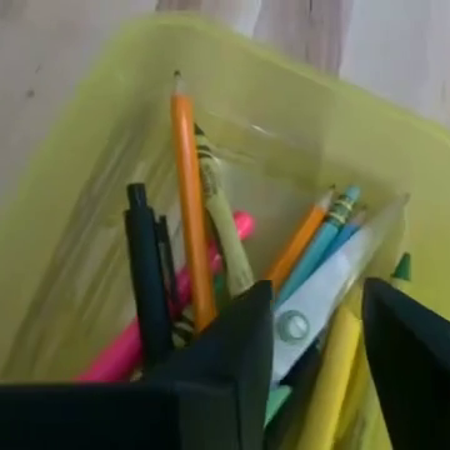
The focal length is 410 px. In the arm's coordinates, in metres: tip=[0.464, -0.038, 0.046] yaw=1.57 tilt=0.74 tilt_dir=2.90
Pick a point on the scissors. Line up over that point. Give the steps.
Scissors: at (323, 296)
Going straight down, the gripper lands at: (292, 311)
Gap right in the image: about 0.012 m
Gap up in the image: about 0.006 m
Image right, in the arm's axes = (cos(yaw), sin(yaw)) = (cos(1.57), sin(1.57)) = (0.001, 1.000)
Image up, in the arm's axes = (-sin(yaw), cos(yaw)) = (-1.000, 0.001)
Move = gap right * image right + gap up * image up = 0.012 * (0.001, 1.000) + 0.006 * (-1.000, 0.001) = (-0.006, 0.012) m
Target = tip + move = (0.464, -0.038) + (-0.006, 0.012) = (0.458, -0.026) m
Length of the move = sqrt((-0.006)^2 + 0.012^2) = 0.013 m
Already lined up (within 0.02 m)? 0.013 < 0.02, so yes
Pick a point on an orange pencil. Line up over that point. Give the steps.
Orange pencil: at (190, 199)
Going straight down, the gripper lands at: (292, 311)
Gap right in the image: about -0.036 m
Gap up in the image: about 0.034 m
Image right, in the arm's axes = (cos(yaw), sin(yaw)) = (cos(1.57), sin(1.57)) = (0.001, 1.000)
Image up, in the arm's axes = (-sin(yaw), cos(yaw)) = (-1.000, 0.001)
Move = gap right * image right + gap up * image up = -0.036 * (0.001, 1.000) + 0.034 * (-1.000, 0.001) = (-0.034, -0.036) m
Target = tip + move = (0.464, -0.038) + (-0.034, -0.036) = (0.430, -0.074) m
Length of the move = sqrt((-0.034)^2 + (-0.036)^2) = 0.050 m
Already lined up (within 0.02 m)? 0.050 >= 0.02, so no
